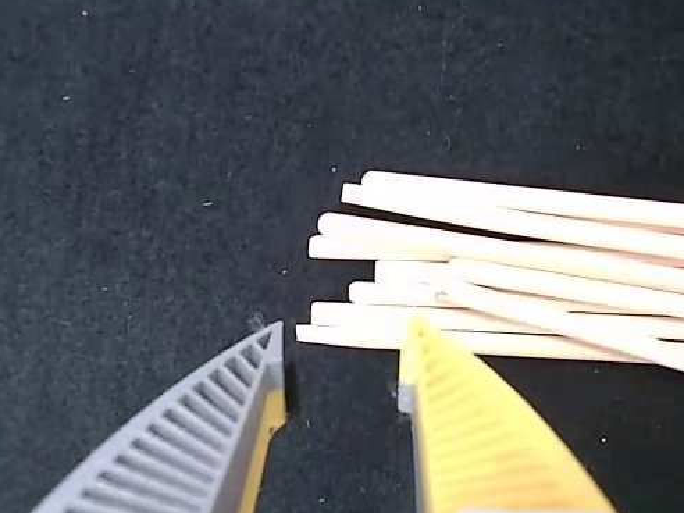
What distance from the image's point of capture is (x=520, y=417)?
0.097 m

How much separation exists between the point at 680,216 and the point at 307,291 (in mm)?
90

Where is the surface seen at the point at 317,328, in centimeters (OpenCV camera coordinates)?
(-0.6, 1.8, 15.7)

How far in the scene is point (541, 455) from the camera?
0.289 ft

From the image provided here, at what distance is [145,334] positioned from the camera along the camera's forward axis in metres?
0.160

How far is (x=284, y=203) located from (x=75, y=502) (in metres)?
0.087

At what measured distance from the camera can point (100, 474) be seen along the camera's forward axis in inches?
3.59

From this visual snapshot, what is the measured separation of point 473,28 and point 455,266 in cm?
5.7

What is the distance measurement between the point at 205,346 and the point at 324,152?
58 mm

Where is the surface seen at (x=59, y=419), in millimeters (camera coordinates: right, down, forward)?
(-73, 42, 163)

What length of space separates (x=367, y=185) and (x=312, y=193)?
0.046ft

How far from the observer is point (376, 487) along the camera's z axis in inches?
6.46

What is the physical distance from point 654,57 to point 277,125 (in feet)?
0.299

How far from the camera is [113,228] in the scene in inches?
6.19

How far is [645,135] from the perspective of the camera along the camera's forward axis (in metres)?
0.153

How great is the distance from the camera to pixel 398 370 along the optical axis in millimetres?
158

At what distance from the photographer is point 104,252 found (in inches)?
6.22

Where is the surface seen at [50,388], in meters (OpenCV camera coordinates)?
(-0.075, 0.034, 0.162)
